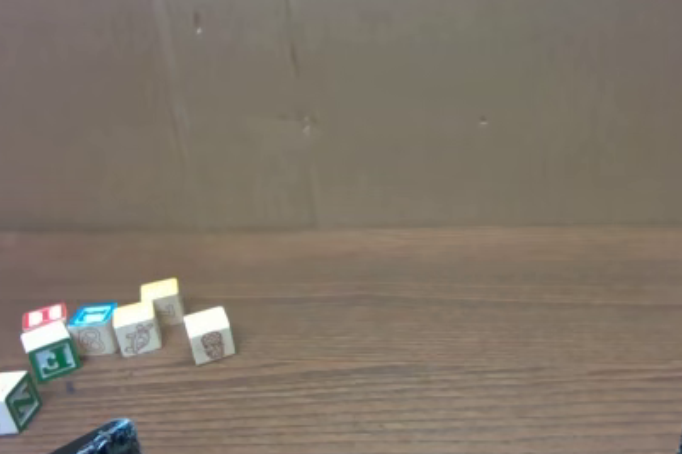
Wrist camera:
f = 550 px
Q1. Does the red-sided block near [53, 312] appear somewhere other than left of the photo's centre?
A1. no

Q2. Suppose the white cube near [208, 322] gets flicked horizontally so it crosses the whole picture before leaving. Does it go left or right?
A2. right

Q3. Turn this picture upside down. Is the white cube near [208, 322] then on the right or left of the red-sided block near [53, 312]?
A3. left

